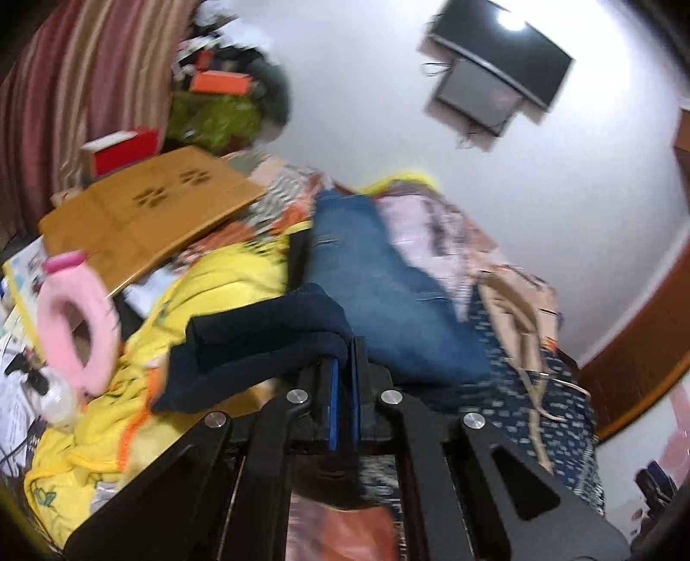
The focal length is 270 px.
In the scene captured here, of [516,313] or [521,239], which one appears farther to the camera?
[521,239]

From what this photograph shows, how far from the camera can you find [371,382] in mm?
88

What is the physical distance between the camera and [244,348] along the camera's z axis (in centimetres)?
12.4

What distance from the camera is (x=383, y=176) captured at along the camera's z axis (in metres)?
1.400

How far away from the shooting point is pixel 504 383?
1.145 feet

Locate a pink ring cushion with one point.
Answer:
[77,327]

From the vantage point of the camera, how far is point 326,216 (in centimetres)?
33.5

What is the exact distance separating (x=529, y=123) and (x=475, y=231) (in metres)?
0.910

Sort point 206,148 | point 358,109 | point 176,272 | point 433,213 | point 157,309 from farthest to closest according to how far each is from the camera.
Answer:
point 358,109
point 206,148
point 433,213
point 176,272
point 157,309

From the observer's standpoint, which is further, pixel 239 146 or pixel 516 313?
pixel 239 146

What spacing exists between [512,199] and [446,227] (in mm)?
957

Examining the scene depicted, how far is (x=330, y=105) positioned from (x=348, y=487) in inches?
61.38

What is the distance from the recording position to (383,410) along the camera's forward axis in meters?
0.073

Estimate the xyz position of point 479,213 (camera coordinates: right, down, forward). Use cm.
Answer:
(77.1, -37.3, 134.7)

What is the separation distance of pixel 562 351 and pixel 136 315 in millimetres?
2624

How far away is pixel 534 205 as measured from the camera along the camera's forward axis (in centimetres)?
119.7

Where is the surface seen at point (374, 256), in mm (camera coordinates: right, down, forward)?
(36, -26, 316)

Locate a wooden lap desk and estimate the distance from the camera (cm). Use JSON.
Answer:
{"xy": [142, 220], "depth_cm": 39.8}

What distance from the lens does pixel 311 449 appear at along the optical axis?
64 mm
